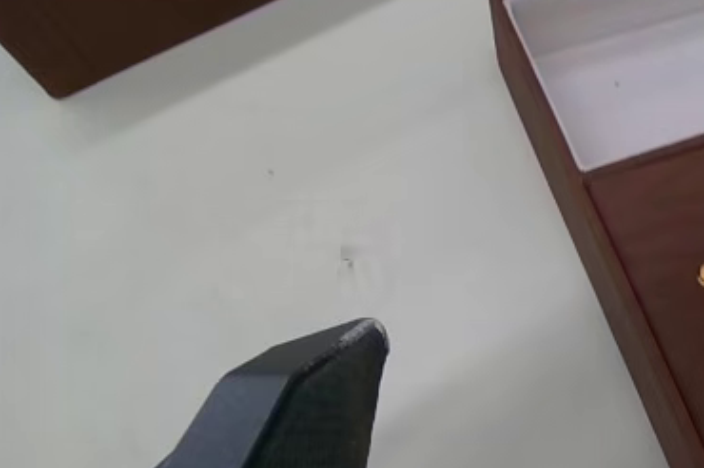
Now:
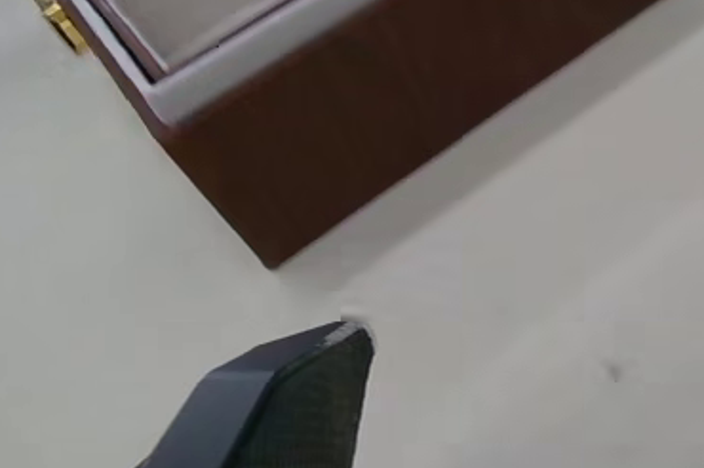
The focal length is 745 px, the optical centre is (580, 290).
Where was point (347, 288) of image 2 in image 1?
[132, 130]
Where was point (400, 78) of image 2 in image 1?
out of view
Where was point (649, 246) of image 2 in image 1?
[416, 143]
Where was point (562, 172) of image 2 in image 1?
[358, 55]
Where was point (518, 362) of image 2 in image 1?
[274, 228]
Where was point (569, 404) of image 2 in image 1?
[309, 273]
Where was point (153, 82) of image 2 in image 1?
out of view
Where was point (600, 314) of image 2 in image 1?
[356, 198]
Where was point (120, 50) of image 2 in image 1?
out of view
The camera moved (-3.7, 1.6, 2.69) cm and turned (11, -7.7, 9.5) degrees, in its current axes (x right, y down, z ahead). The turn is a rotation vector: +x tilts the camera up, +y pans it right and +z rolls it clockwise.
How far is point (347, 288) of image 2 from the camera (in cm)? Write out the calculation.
In image 1: (132, 130)
Lens distortion: small
Corrected for the turn = (132, 130) rotated by (-11, 7.7, -9.5) degrees = (256, 342)
Parallax in x = 256 − 347 = -91 px
Pixels from centre = 256 − 580 = -324 px
Depth = (focal length × move right − pixels from centre × move ahead) / parallax = (745 × (-3.7) − (-324) × 2.69) / (-91) = (-2756.5 − (-871.56)) / (-91) = -1884.94 / (-91) = 20.7 cm
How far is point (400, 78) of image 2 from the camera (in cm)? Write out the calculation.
In image 1: out of view, so can't triangulate
Estimated depth ≈ 19.5 cm
